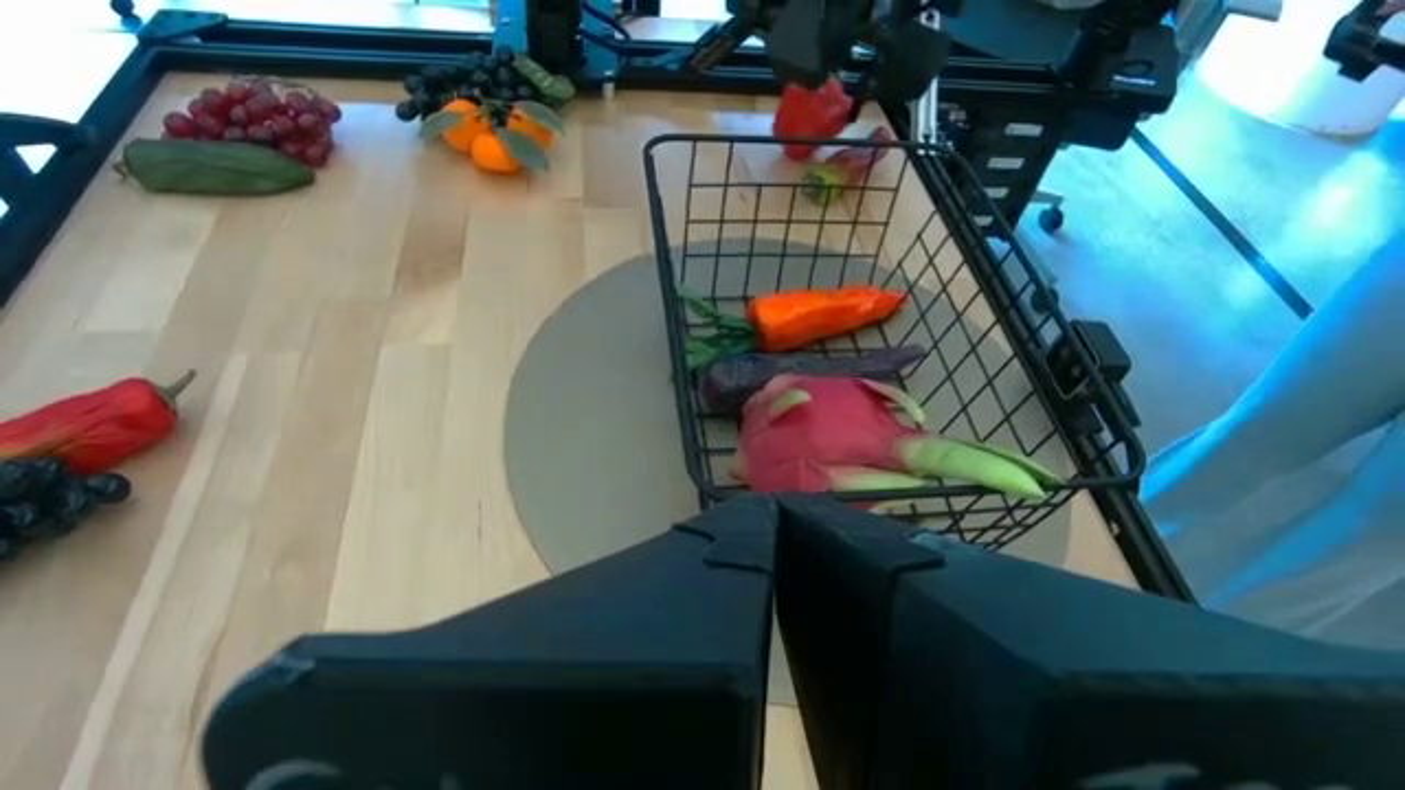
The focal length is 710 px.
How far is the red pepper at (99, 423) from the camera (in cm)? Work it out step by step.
True size ≈ 4.1 cm
Edge pixels: (90, 393), (113, 464)
Size in pixels = √((113 − 90)² + (464 − 393)²) = 75 px
Distance = focal length × true size ÷ size in pixels = 710 × 4.1 ÷ 75 = 38.8 cm
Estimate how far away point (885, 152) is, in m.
0.69
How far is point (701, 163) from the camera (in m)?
0.67
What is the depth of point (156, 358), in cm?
45.0
